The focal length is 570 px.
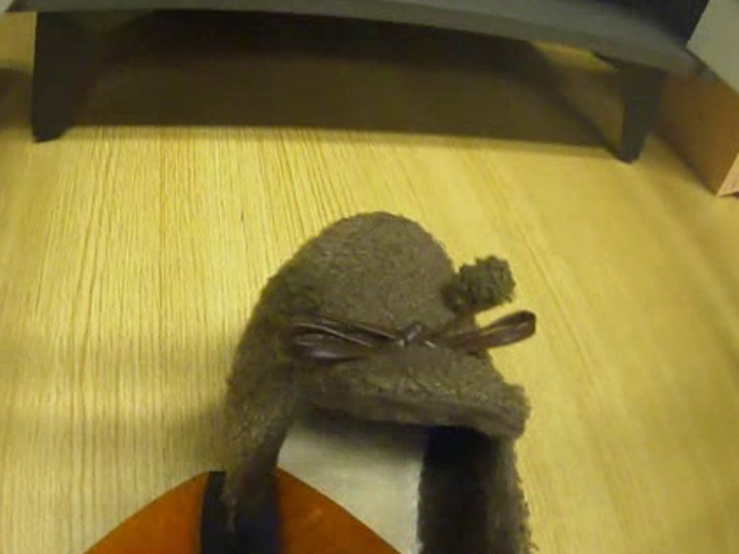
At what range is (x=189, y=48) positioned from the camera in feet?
1.368

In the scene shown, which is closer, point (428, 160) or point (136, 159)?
point (136, 159)

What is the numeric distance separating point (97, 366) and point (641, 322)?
1.081ft

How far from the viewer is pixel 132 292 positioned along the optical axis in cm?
26.5

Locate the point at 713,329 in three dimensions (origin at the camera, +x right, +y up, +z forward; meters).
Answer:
(0.263, -0.049, 0.367)

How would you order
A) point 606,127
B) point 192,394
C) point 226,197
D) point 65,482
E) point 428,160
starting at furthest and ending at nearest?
point 606,127 > point 428,160 > point 226,197 > point 192,394 > point 65,482

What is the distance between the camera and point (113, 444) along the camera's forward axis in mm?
213

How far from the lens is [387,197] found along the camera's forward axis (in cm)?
36.2

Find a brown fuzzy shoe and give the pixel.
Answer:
[387, 329]

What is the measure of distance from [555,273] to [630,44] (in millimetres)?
202

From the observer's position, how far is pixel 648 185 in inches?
18.23

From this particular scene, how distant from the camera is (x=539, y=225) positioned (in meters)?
0.382

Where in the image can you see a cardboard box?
(731, 136)

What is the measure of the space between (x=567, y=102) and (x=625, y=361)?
12.52 inches

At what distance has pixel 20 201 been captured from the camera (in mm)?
277

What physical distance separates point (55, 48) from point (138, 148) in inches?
3.68

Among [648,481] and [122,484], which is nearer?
[122,484]

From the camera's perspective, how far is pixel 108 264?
0.270 meters

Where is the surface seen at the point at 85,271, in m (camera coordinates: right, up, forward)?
(-0.146, 0.001, 0.264)
